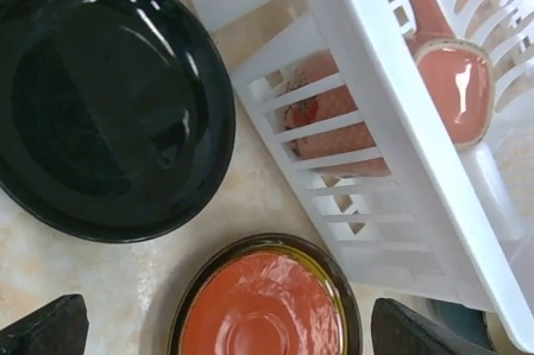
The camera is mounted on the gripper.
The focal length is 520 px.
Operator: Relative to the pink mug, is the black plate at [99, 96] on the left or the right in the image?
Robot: left
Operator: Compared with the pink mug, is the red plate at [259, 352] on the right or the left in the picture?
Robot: left
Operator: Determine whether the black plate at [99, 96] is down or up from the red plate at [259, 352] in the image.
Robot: up
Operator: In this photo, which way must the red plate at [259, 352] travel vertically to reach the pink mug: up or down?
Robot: up
